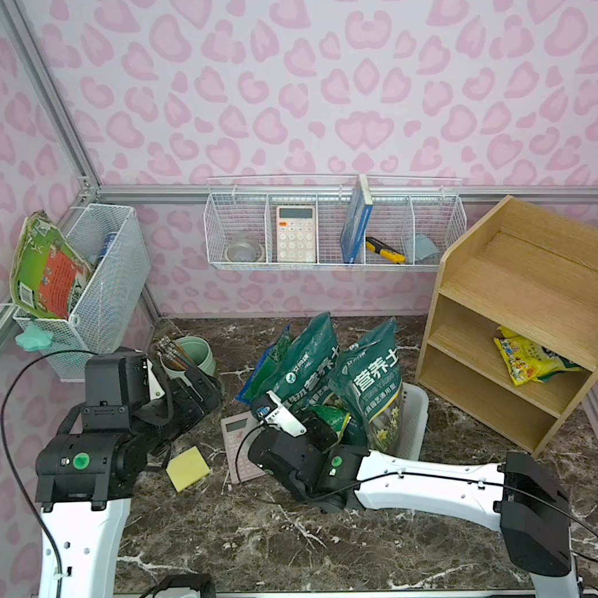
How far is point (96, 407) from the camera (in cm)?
45.3
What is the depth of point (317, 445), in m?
0.683
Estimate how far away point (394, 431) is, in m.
0.842
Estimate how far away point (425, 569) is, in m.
0.807
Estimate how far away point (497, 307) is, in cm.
79.7
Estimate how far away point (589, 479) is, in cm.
91.6
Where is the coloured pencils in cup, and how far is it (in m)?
(176, 356), 0.933 m
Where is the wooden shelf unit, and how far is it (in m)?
(530, 307), 0.795 m
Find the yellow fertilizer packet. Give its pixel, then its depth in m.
(526, 361), 0.864 m
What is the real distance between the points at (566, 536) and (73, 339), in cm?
78.6
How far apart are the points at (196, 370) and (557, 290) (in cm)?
67.7
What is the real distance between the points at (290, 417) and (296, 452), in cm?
11.5
